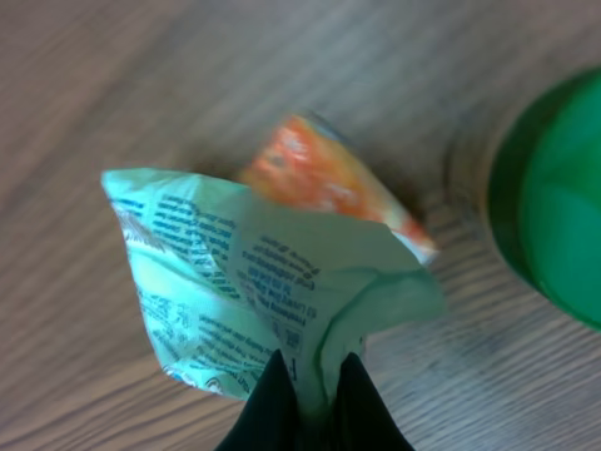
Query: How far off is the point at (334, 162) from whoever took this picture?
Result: Roughly 14.5 centimeters.
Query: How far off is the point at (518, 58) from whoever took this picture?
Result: Roughly 15.5 centimeters.
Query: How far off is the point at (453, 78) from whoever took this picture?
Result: Roughly 16.0 centimeters.
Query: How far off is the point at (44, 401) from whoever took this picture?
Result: Roughly 22.6 centimeters.
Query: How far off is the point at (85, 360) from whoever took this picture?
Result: Roughly 21.7 centimeters.
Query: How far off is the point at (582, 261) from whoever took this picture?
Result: Roughly 8.8 centimeters.
